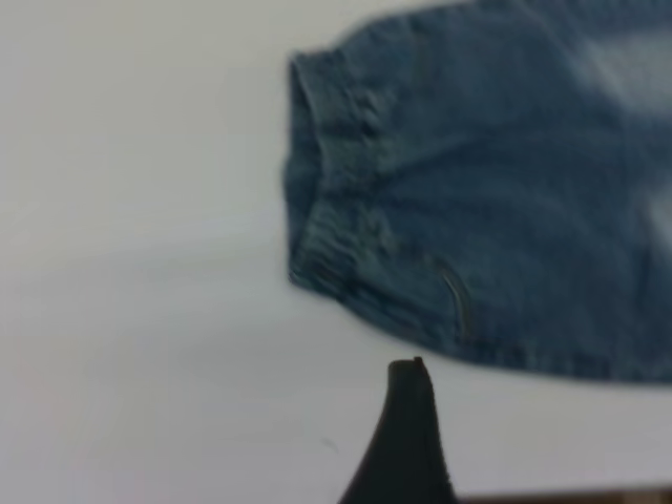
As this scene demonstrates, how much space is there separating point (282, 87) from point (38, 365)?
0.28 metres

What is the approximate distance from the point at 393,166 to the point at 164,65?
0.700ft

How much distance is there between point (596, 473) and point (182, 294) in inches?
12.03

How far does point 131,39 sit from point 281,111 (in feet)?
0.45

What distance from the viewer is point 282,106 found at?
52.4 centimetres

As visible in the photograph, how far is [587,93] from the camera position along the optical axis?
480mm

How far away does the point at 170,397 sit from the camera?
431 millimetres

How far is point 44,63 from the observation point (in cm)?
53.1

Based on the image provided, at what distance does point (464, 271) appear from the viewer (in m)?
0.46

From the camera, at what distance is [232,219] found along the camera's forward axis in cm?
50.0

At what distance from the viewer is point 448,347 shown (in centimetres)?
44.4

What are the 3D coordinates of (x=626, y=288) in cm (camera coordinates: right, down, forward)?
(19.6, 2.0, 44.9)

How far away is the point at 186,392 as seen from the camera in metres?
0.43

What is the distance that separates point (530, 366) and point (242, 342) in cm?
20.0

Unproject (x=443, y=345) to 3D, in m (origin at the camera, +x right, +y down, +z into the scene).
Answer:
(0.069, 0.060, 0.444)

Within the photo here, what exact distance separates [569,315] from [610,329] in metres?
0.03

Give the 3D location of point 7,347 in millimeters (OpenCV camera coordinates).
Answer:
(-232, 61, 450)

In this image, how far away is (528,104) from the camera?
1.587 feet
